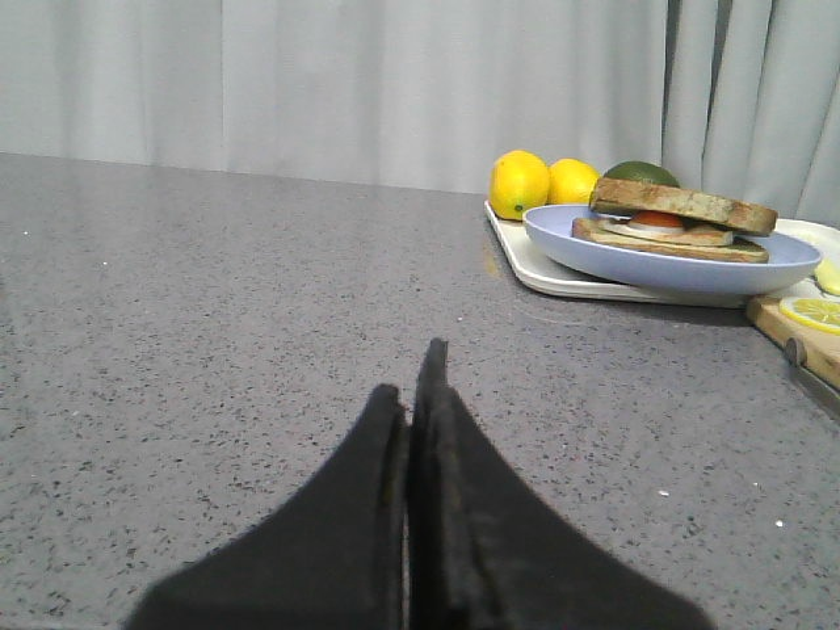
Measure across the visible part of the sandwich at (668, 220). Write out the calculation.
Physical span ~ 13.7 cm
Edge pixels: (590, 208), (762, 236)
Apparent span = sqrt((762 - 590)**2 + (236 - 208)**2) = 174 px
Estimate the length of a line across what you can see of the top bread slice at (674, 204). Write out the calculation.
Physical span ~ 13.9 cm
Edge pixels: (592, 193), (776, 219)
Apparent span = sqrt((776 - 592)**2 + (219 - 193)**2) = 186 px
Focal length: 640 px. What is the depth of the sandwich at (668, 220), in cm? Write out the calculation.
Depth = focal length * physical span / apparent span = 640 * 13.7 / 174 = 50.4 cm
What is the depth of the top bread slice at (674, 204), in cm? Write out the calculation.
Depth = focal length * physical span / apparent span = 640 * 13.9 / 186 = 47.8 cm
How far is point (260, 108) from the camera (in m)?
0.75
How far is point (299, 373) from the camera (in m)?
0.34
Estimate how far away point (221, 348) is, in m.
0.35
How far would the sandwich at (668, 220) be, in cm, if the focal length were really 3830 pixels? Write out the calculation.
Depth = focal length * physical span / apparent span = 3830 * 13.7 / 174 = 301.6 cm
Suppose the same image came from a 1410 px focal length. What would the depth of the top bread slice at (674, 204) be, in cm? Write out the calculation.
Depth = focal length * physical span / apparent span = 1410 * 13.9 / 186 = 105.4 cm
